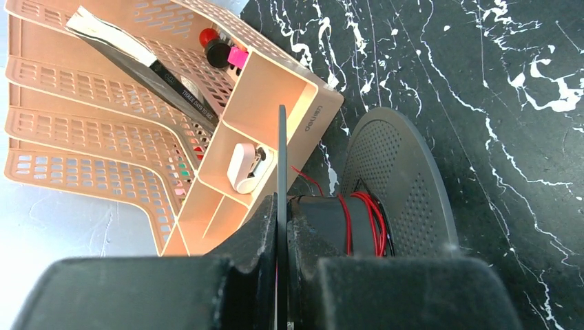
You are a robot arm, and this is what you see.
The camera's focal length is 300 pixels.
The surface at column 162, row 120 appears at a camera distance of 43 centimeters.
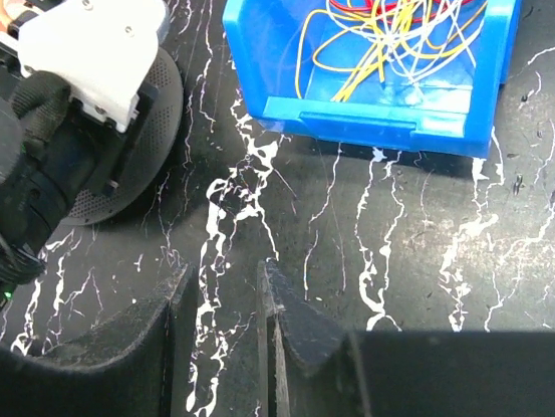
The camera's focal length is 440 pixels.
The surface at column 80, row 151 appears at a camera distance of 24 centimeters.
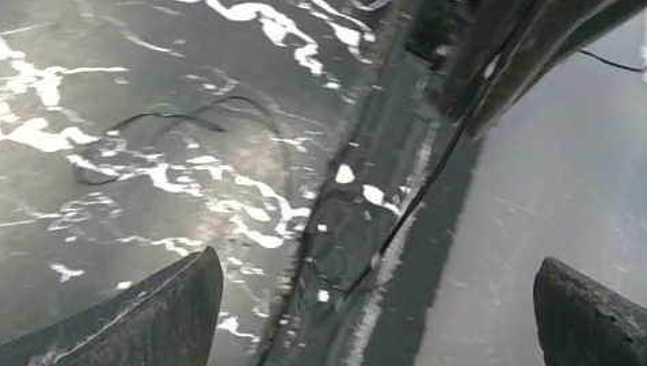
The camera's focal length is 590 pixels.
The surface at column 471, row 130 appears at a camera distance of 14 centimeters.
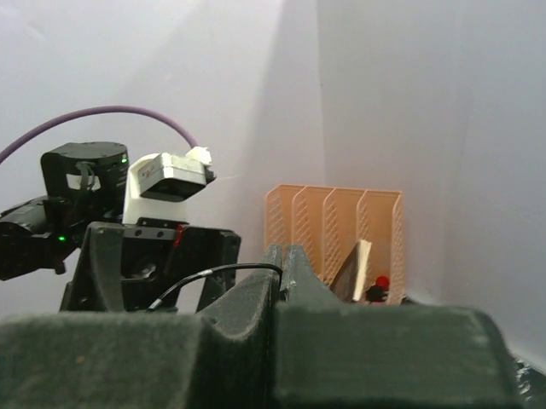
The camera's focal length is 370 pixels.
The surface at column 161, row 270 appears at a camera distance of 32 centimeters.
